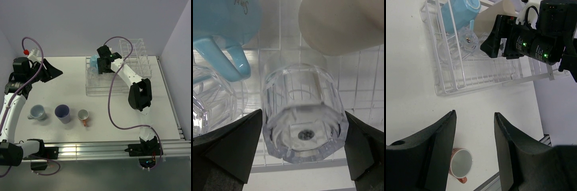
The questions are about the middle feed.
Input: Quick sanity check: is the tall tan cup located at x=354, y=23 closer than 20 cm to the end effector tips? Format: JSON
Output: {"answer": true}
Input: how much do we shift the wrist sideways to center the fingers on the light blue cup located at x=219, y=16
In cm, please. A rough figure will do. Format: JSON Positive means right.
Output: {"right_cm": -5}
